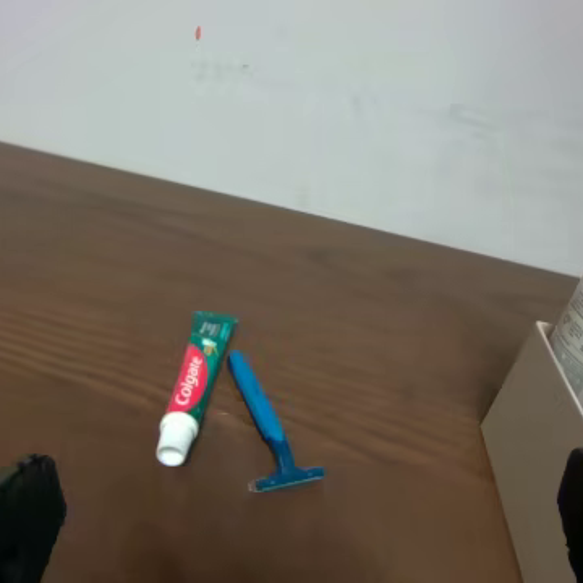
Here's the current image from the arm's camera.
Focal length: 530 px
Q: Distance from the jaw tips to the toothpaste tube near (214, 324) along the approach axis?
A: 26.8 centimeters
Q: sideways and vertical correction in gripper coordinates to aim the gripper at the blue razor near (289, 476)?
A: 0.5 centimeters left, then 14.8 centimeters down
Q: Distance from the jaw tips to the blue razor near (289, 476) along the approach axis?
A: 14.7 centimeters
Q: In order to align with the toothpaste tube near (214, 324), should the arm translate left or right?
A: left
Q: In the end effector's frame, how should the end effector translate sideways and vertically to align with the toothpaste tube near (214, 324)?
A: 6.3 centimeters left, then 11.9 centimeters down
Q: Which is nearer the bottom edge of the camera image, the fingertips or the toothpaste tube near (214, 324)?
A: the fingertips
